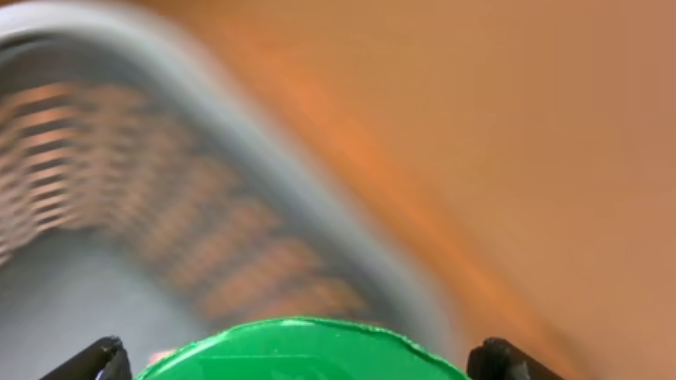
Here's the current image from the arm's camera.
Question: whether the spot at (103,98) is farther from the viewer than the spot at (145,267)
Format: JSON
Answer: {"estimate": false}

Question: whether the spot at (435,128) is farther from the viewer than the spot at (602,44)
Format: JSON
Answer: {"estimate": true}

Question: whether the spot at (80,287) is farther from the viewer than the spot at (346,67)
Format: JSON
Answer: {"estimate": false}

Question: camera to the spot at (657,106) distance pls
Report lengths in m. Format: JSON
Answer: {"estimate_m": 0.440}

